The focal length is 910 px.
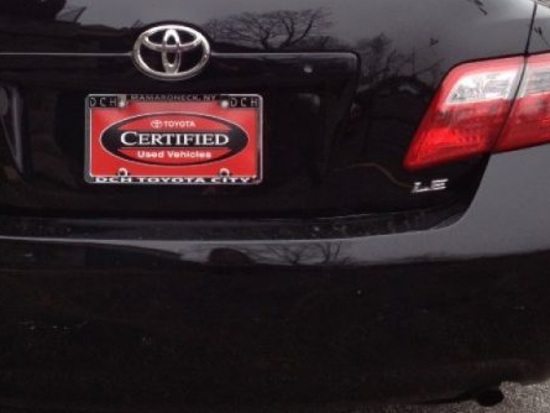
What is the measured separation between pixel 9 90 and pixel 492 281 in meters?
0.96

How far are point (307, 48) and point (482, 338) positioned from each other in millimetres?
635

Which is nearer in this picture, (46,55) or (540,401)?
(46,55)

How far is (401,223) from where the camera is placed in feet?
5.69

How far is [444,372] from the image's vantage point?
1.78 metres

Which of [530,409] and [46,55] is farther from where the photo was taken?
[530,409]

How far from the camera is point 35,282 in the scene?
1655 millimetres

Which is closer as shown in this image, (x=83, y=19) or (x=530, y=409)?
(x=83, y=19)

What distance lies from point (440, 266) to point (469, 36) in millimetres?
430

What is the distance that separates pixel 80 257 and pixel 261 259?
0.33 metres

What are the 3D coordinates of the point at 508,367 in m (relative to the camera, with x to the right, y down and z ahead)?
(0.45, 0.31, 1.83)

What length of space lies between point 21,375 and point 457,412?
121 centimetres

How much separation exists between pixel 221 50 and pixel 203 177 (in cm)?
24

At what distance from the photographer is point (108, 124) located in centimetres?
166

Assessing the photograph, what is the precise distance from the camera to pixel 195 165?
5.53ft

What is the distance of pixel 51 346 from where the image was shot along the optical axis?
66.8 inches

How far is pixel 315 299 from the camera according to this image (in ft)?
5.50

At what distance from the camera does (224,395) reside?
175cm

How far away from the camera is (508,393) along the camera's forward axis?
100 inches

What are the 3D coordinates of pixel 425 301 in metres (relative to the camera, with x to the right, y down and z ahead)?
(0.27, 0.17, 1.70)

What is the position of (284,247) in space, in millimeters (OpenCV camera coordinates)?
(17, 75, 1677)
